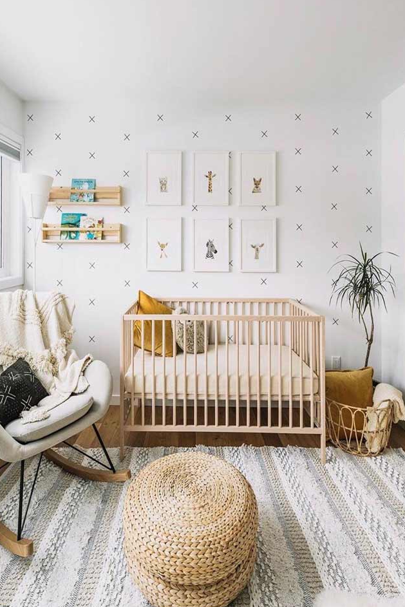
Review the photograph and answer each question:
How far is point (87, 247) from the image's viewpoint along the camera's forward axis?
318 centimetres

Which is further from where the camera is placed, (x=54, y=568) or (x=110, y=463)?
(x=110, y=463)

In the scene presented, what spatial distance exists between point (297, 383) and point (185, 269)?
1.31 m

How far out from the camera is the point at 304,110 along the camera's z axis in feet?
10.2

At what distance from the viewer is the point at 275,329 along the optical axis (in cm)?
293

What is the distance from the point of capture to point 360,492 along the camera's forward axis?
2.02 meters

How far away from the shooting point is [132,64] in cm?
252

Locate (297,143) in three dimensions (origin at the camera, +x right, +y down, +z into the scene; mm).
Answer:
(740, -1248, 3113)

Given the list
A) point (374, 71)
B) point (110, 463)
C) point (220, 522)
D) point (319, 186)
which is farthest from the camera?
point (319, 186)

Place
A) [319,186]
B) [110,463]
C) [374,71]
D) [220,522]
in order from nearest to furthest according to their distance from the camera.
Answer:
[220,522] < [110,463] < [374,71] < [319,186]

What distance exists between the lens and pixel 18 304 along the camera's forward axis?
2.35 metres

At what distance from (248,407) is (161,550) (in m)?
1.19

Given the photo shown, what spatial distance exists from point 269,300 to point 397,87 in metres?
1.77

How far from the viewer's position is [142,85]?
2.81 metres

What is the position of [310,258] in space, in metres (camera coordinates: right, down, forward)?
(0.86, -0.36, 3.16)

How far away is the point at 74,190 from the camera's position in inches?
121

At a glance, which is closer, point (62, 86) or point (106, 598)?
point (106, 598)

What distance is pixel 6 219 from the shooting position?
3.15 meters

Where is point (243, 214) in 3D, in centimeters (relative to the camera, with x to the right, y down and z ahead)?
(33, -71, 315)

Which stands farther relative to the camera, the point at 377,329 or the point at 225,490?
the point at 377,329

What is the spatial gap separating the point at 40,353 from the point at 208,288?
141cm

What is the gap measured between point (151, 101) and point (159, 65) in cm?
56

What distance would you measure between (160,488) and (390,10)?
2.46m
